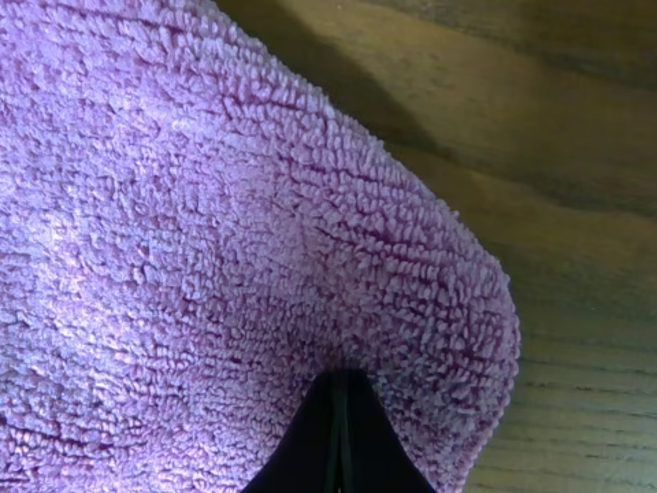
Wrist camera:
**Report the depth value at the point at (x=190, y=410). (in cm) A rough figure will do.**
The depth is 9 cm.

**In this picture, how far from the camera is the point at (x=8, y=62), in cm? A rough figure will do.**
Roughly 8 cm.

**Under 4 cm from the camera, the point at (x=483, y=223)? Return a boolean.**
False

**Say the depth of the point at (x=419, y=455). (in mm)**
I'd estimate 93 mm.

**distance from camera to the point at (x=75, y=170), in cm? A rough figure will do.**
The camera is 8 cm from the point at (x=75, y=170).

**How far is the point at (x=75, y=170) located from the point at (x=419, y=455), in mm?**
About 89 mm, straight-line.

